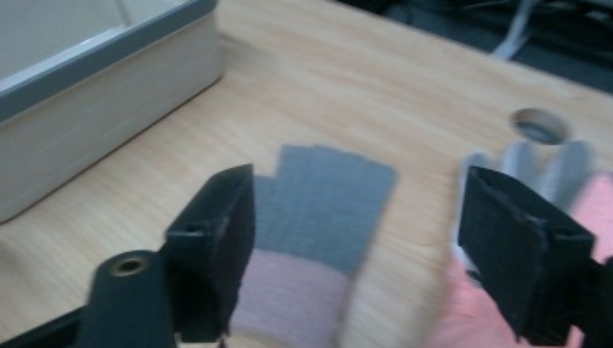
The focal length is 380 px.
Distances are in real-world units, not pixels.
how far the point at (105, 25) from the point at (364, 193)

~366 millimeters

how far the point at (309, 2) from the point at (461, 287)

~413 millimeters

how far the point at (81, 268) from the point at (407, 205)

~227 millimeters

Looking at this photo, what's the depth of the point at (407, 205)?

~278 millimeters

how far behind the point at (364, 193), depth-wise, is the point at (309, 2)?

~218 millimeters

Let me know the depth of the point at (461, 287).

~202 millimeters

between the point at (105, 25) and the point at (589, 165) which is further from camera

the point at (105, 25)

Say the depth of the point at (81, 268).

~252 millimeters

